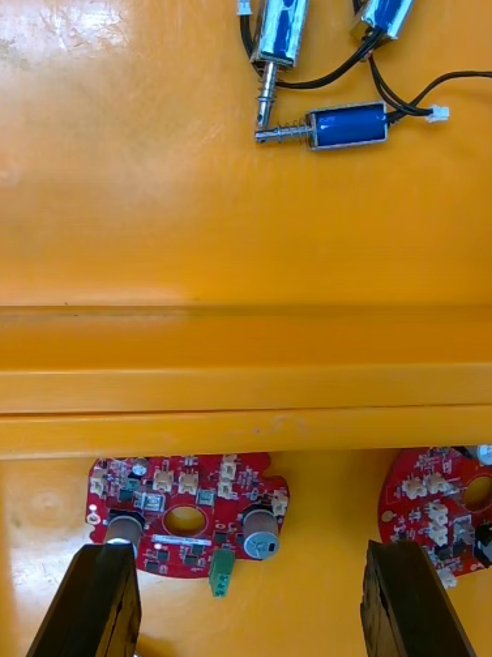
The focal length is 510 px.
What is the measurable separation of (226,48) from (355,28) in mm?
50

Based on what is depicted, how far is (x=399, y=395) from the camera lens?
0.557 feet

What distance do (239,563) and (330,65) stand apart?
23.3 cm

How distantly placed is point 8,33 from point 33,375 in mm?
132

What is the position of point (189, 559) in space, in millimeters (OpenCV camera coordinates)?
(-27, 112, 250)

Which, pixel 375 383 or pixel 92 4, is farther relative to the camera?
pixel 92 4

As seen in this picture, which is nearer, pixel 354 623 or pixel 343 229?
pixel 343 229

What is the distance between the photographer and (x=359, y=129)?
7.76 inches

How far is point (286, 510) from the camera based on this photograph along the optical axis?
0.25 metres

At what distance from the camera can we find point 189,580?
0.852ft

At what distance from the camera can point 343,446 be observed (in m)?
0.17

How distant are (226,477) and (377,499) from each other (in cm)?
7.9

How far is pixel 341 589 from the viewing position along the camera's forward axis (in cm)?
26.7

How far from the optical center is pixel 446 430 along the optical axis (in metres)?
0.17

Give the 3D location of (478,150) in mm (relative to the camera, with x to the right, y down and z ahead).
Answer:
(99, -75, 213)

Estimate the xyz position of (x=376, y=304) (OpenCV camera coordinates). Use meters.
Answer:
(0.058, -0.011, 0.227)

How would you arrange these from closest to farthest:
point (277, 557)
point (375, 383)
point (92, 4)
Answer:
point (375, 383), point (92, 4), point (277, 557)

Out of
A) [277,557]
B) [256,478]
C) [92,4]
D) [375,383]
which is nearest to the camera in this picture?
[375,383]

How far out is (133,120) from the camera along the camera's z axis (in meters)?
0.20

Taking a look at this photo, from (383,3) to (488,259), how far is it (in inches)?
4.49

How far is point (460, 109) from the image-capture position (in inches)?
8.17

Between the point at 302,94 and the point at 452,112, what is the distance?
0.208ft

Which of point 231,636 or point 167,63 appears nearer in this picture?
point 167,63
